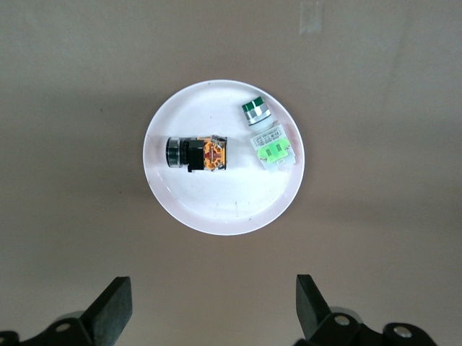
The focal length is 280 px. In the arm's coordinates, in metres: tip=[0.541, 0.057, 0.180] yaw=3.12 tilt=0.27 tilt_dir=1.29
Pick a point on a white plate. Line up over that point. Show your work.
White plate: at (238, 200)
Spot straight below the gripper: (235, 173)
Error right in the picture ~ 0.003 m
Error up in the picture ~ -0.035 m
Picture right, in the arm's axes = (cos(yaw), sin(yaw)) = (cos(3.12), sin(3.12)) = (-1.000, 0.022)
Picture up, in the arm's axes = (-sin(yaw), cos(yaw)) = (-0.022, -1.000)
Move = error right * picture right + error up * picture up = 0.003 * (-1.000, 0.022) + (-0.035) * (-0.022, -1.000) = (-0.002, 0.035) m
Target = tip + move = (0.541, 0.057) + (-0.002, 0.035) = (0.539, 0.092) m
Distance to move = sqrt((-0.002)**2 + 0.035**2) = 0.035 m
Lined up to begin with (within 0.02 m)? 0.035 >= 0.02, so no
